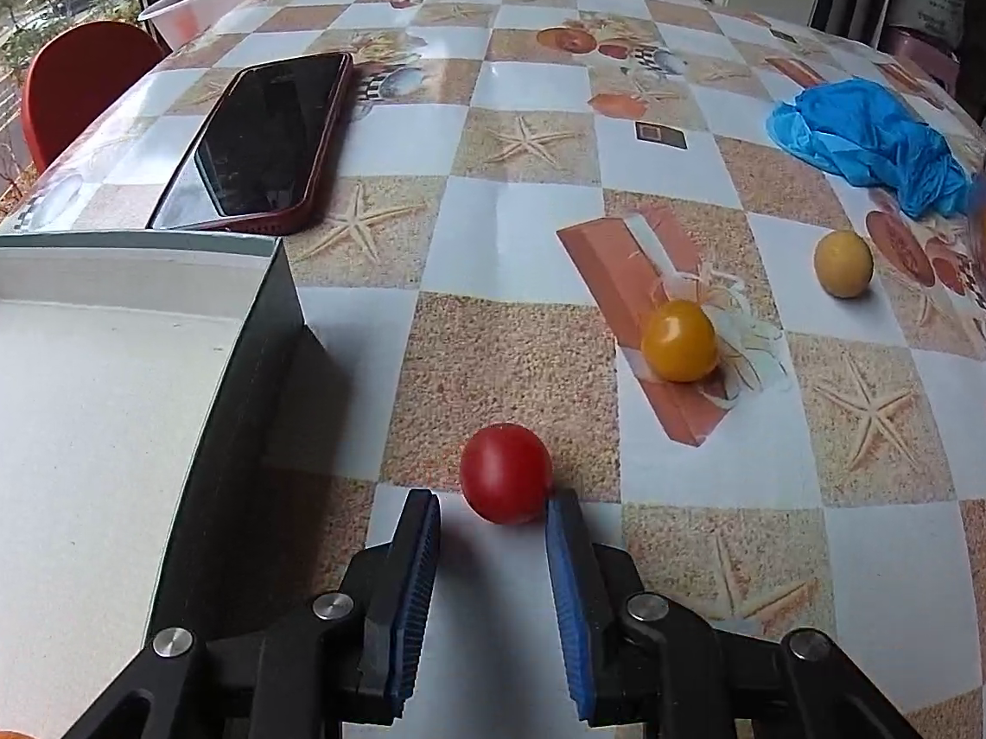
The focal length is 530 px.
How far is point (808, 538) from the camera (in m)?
0.126
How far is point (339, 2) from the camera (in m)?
0.363
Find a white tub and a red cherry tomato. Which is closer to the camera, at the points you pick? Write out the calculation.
White tub: pixel (183, 14), depth ~ 67.6 cm
Red cherry tomato: pixel (505, 462), depth ~ 11.7 cm
Comparison: 11.7 < 67.6
Closer: red cherry tomato
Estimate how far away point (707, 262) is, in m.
0.185
